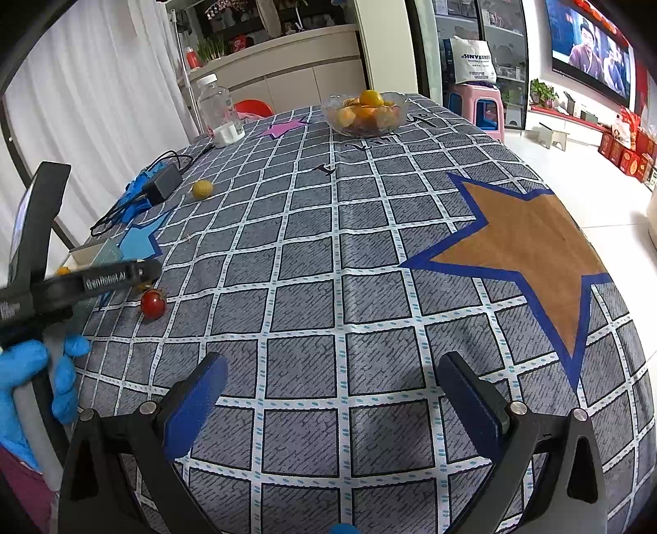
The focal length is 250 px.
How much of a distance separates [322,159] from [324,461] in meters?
0.281

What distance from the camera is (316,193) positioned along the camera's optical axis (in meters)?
0.224

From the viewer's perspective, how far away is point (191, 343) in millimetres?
145

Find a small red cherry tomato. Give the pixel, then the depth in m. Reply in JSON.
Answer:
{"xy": [153, 304], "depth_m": 0.157}

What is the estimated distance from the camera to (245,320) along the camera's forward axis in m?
0.148

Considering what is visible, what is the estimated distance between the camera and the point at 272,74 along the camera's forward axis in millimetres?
1087

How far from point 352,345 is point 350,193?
0.138 meters

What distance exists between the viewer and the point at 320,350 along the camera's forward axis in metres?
0.127

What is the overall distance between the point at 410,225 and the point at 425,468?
6.01 inches

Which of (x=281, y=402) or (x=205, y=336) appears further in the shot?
(x=205, y=336)

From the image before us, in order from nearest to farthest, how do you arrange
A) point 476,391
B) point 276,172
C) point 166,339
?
point 476,391 < point 166,339 < point 276,172

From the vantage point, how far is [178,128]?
3.746ft

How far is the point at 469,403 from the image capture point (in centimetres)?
7.3

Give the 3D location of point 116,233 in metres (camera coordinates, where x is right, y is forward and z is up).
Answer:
(-0.365, 0.309, 0.080)

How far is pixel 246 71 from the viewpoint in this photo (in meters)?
1.049

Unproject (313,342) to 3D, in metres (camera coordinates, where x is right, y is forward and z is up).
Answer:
(-0.009, 0.131, -0.033)

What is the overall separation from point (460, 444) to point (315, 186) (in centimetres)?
23.3

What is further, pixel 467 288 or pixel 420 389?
pixel 467 288
